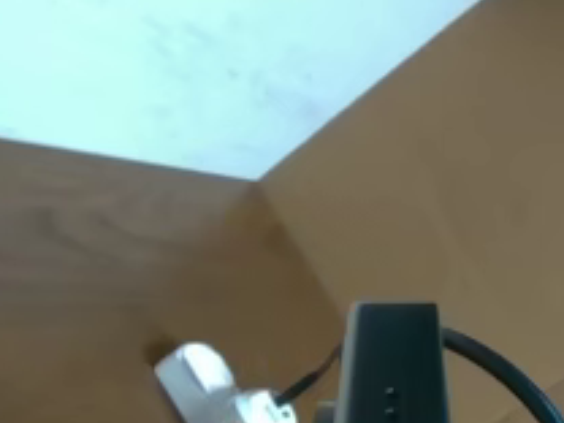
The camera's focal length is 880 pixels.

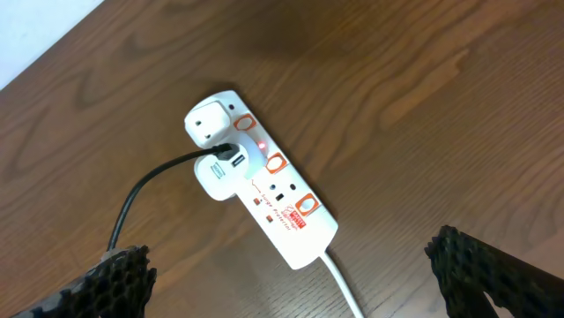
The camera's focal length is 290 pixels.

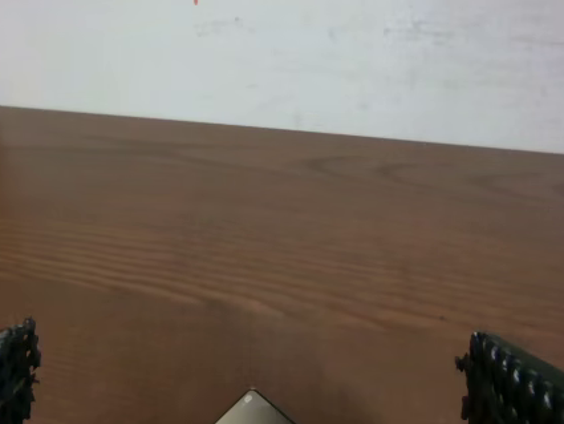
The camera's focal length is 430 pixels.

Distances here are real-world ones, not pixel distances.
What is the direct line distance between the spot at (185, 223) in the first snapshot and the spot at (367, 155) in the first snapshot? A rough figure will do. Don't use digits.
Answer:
two hundred seventy-nine millimetres
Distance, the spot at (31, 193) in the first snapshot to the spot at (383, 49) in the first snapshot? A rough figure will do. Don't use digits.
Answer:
four hundred fifty-two millimetres
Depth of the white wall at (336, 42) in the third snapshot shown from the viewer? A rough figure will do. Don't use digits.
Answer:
five hundred sixty-two millimetres
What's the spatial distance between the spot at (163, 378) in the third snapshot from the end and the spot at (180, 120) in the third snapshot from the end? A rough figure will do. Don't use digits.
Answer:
two hundred ninety-one millimetres
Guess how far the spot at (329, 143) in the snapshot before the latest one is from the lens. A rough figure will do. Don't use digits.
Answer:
three hundred twenty-one millimetres
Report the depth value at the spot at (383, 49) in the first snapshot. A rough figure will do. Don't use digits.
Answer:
one thousand four millimetres
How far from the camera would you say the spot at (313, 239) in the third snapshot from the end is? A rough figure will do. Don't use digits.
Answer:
one thousand one hundred nine millimetres
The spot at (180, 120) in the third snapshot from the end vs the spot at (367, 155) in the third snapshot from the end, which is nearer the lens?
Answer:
the spot at (180, 120) in the third snapshot from the end
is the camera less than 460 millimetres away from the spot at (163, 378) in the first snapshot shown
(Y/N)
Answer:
N
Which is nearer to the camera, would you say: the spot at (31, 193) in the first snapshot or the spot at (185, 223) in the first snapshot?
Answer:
the spot at (31, 193) in the first snapshot
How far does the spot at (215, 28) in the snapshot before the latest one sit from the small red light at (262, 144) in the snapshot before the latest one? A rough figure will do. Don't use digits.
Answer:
one hundred sixty-one millimetres
